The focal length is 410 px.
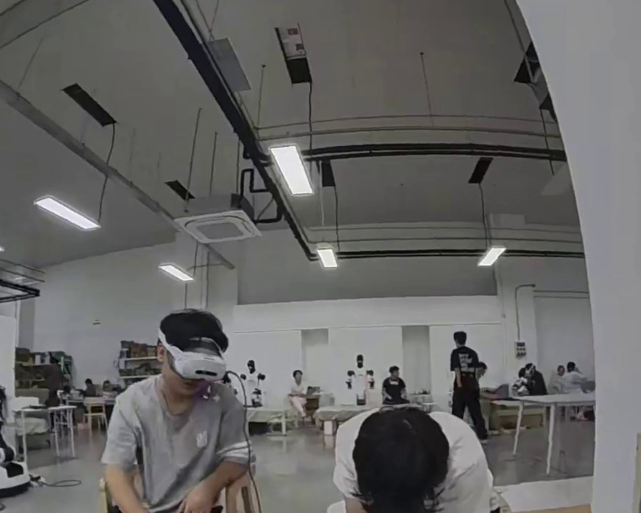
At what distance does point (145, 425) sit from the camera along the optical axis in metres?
1.162

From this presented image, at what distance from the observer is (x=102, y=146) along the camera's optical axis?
677.9 centimetres

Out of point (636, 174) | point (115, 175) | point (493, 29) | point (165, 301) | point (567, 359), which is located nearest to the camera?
point (636, 174)

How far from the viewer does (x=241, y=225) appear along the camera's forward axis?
600.0 cm

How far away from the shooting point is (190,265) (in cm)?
948.1

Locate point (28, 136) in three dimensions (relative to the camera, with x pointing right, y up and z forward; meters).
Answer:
(-4.837, 2.377, 5.759)

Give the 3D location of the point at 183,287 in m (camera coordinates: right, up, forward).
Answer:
(-3.211, -0.615, 9.285)

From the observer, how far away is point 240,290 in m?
9.230

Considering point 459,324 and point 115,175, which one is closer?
point 115,175

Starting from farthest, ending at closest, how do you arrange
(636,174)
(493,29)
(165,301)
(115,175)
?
(165,301)
(115,175)
(493,29)
(636,174)

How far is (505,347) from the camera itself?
8.121 m

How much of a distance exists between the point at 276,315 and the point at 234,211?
3841 mm

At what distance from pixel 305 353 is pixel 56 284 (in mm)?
6861

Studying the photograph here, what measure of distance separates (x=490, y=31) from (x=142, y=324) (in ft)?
29.184

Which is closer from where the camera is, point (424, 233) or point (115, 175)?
point (115, 175)

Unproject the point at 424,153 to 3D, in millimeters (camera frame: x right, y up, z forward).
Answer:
(1238, 1307, 4883)

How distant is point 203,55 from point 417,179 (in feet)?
20.435

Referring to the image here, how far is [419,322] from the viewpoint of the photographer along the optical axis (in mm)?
8548

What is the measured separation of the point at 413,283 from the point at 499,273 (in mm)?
2009

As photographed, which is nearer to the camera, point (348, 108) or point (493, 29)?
point (493, 29)

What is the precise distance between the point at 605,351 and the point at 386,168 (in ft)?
24.506

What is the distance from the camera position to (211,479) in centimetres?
113.0

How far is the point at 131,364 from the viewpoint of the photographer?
870.5 centimetres
